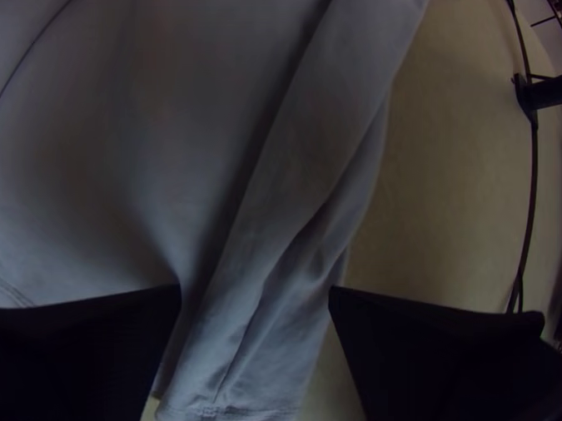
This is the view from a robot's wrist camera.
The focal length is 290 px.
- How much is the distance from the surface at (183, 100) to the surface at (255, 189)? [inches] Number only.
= 2.1
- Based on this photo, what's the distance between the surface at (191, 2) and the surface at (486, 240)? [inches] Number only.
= 9.7
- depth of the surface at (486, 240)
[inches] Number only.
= 6.8
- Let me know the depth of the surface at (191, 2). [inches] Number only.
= 4.7
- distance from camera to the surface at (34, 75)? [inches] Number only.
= 3.6
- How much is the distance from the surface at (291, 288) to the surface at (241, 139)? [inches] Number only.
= 2.8
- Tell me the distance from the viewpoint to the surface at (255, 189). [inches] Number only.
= 4.9
